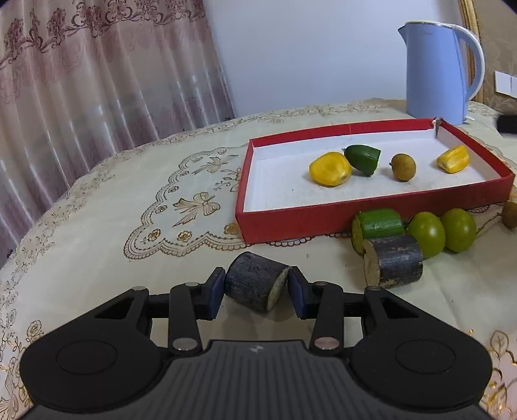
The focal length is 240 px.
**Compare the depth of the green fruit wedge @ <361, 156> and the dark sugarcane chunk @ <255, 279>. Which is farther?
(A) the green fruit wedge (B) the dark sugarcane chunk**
A

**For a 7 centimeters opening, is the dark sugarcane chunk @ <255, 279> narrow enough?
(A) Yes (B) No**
A

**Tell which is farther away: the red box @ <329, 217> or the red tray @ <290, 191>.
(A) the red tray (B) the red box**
A

